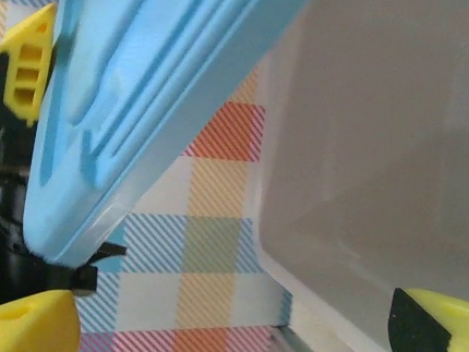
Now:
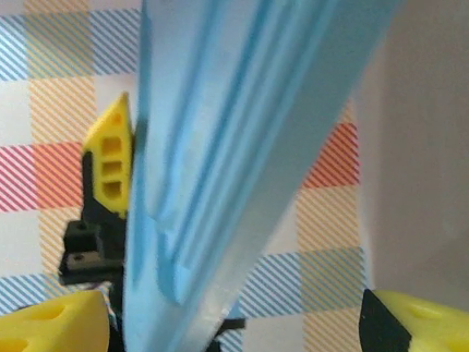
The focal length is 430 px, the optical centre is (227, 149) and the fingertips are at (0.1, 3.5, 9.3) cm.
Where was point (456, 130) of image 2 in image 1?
[346, 112]
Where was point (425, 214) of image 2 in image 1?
[311, 178]
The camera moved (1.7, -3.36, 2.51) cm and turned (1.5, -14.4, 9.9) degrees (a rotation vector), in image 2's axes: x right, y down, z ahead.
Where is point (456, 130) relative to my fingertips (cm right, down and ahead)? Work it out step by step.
Match in image 1: (346, 112)
Lens distortion: small
Corrected for the turn = (346, 112) rotated by (-1.5, 14.4, -9.9) degrees = (464, 88)
Disparity in y = 88 - 130 = -42 px
Pixels from centre = 88 - 149 = -61 px
Depth = (focal length × move down - pixels from centre × move ahead) / disparity = (430 × (-3.36) - (-61) × 2.51) / (-42) = (-1444.8 - (-153.11)) / (-42) = -1291.69 / (-42) = 30.8 cm
Right of the camera ≈ 16.6 cm
Down from the camera ≈ -1.4 cm
From the fingertips = (right, down, depth) - fingertips = (16.6, -1.4, 30.8) - (0.1, 3.5, 9.3) = (16.5, -4.9, 21.5) cm
Is that point where the fingertips would close? no
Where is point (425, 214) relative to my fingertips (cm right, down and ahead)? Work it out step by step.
Match in image 1: (311, 178)
Lens distortion: small
Corrected for the turn = (311, 178) rotated by (-1.5, 14.4, -9.9) degrees = (437, 166)
Disparity in y = 166 - 214 = -48 px
Pixels from centre = 166 - 149 = 17 px
Depth = (focal length × move down - pixels from centre × move ahead) / disparity = (430 × (-3.36) - 17 × 2.51) / (-48) = (-1444.8 - 42.67) / (-48) = -1487.47 / (-48) = 31.0 cm
Right of the camera = (x - centre x) × depth / focal length = (425 - 227) × 31.0 / 430 = 14.3 cm
Down from the camera = (y - centre y) × depth / focal length = (214 - 149) × 31.0 / 430 = 4.7 cm
From the fingertips = (right, down, depth) - fingertips = (14.3, 4.7, 31.0) - (0.1, 3.5, 9.3) = (14.2, 1.2, 21.7) cm
Is that point where the fingertips would close? no
